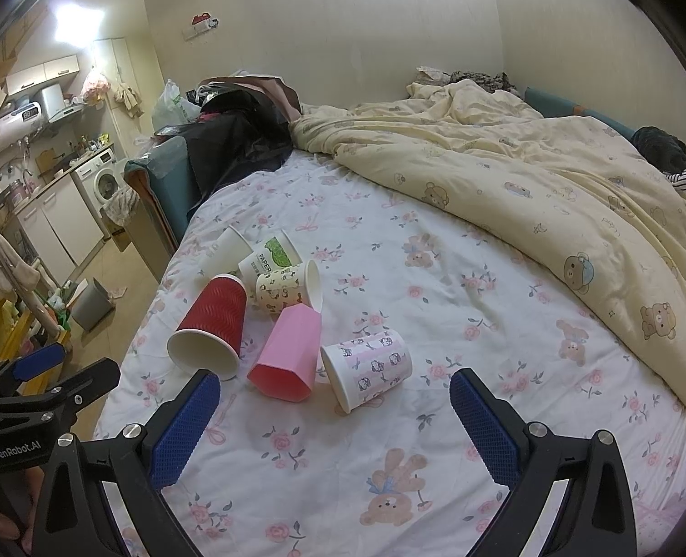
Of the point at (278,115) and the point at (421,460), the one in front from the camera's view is the point at (421,460).
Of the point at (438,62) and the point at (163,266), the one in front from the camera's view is the point at (163,266).
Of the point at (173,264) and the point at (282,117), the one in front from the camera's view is the point at (173,264).
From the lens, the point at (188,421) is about 8 centimeters away.
